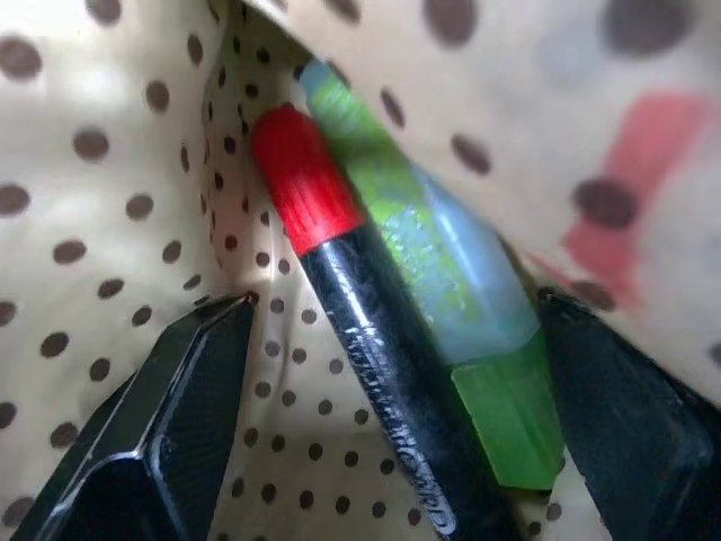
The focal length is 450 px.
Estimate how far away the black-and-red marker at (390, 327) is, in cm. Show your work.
True size ≈ 1.7 cm
Opposite edges: (346, 350), (418, 314)
Size in pixels = √((418 - 346)² + (350 - 314)²) = 80 px
Depth = focal length × true size / size in pixels = 450 × 1.7 / 80 = 9.6 cm
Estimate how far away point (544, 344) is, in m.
0.095
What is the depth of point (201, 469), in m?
0.069
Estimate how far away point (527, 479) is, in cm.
9.6
